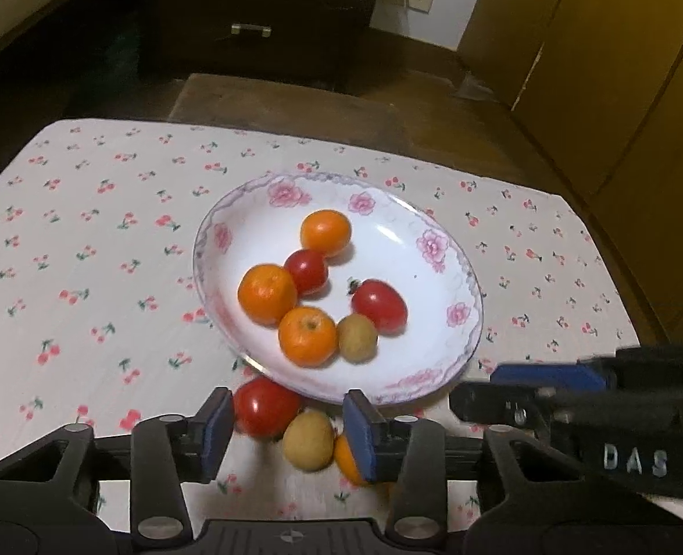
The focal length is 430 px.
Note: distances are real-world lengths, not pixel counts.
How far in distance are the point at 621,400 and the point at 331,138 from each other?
0.405 m

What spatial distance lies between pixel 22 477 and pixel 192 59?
42.50 inches

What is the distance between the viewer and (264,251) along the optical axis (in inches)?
11.41

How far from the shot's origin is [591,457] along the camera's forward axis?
103 mm

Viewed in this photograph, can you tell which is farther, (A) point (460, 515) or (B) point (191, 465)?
(A) point (460, 515)

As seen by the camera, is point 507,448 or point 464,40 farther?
point 464,40

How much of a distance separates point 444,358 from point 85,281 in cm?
22.8

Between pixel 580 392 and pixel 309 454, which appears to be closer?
pixel 580 392

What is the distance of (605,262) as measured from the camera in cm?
81.0

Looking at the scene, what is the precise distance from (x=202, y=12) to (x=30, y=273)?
87.7 cm

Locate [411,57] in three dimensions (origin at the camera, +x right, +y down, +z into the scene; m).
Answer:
(0.264, -0.779, 1.394)

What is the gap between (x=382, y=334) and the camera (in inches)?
10.77

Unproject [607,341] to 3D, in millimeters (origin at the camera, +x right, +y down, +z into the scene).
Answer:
(246, 54, 341)

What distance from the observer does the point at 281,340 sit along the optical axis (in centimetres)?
23.2

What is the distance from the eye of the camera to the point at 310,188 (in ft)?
1.056

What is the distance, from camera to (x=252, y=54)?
950mm

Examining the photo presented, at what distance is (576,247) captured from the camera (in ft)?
1.382

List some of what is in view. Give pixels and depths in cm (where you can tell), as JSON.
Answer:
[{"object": "plate", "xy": [464, 313], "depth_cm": 27.7}, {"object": "red tomato", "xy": [264, 406], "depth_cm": 20.1}, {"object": "orange", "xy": [344, 463]}, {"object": "cloth", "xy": [59, 267], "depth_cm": 24.0}, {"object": "tan fruit", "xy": [308, 439], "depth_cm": 19.8}]
